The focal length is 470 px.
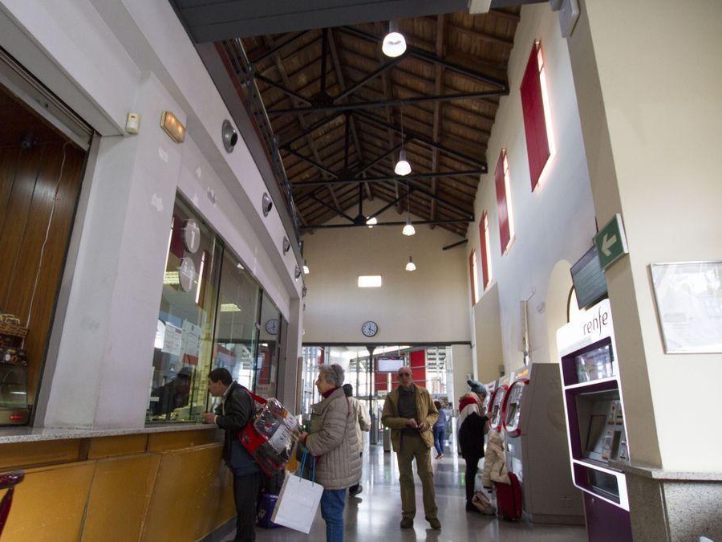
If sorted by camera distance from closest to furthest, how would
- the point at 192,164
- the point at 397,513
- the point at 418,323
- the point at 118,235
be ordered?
the point at 118,235 < the point at 192,164 < the point at 397,513 < the point at 418,323

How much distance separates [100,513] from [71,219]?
5.63 ft

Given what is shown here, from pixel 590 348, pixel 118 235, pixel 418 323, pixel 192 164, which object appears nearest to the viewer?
pixel 118 235

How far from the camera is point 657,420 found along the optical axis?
2.25m

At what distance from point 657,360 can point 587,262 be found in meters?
1.57

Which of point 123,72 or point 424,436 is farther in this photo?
point 424,436

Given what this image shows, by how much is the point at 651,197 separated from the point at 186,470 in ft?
10.9

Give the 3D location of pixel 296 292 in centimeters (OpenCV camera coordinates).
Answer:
(-124, 41, 885)

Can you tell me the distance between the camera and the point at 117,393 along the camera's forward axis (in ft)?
8.75

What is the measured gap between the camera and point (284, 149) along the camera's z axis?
477 inches

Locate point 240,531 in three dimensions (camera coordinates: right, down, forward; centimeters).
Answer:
(-88, 190, 336)

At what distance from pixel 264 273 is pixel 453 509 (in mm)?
3939

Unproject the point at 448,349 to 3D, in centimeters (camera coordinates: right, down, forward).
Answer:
(290, 260, 1550)

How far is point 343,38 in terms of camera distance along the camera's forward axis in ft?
32.3

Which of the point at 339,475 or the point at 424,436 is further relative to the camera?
the point at 424,436

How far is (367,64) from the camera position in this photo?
1034 centimetres

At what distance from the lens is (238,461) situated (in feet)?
11.3

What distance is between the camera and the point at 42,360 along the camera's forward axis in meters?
2.65

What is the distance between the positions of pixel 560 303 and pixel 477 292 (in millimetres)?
6883

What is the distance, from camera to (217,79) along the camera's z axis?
4181 mm

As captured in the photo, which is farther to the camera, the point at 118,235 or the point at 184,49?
the point at 184,49

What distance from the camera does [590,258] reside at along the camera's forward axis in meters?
3.64

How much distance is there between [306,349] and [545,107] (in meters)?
11.1
